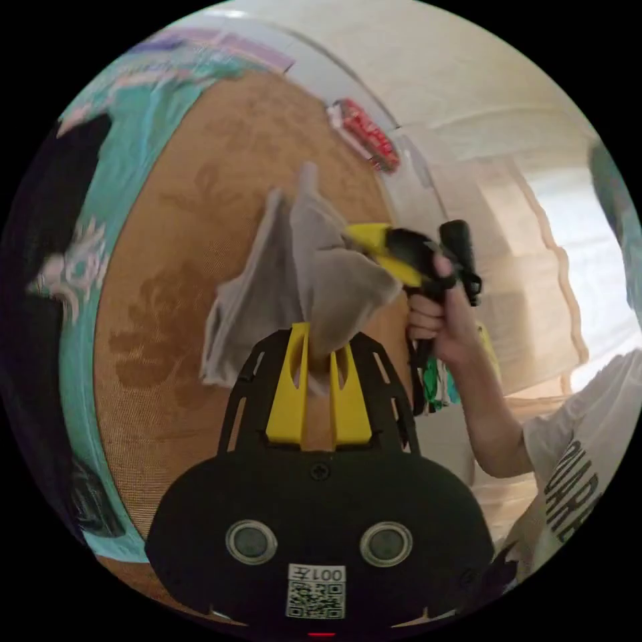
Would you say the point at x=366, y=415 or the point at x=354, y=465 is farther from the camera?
point at x=366, y=415
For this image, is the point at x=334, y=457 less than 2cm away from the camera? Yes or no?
no
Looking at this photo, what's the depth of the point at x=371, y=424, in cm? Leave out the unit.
6.7
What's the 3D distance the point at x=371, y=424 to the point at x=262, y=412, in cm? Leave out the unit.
4.3
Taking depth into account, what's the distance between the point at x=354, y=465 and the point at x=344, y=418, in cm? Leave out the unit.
2.2
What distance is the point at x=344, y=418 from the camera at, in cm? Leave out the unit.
6.9
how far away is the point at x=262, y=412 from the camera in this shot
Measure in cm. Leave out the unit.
6.9
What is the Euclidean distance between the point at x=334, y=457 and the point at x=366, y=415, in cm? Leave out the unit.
2.4
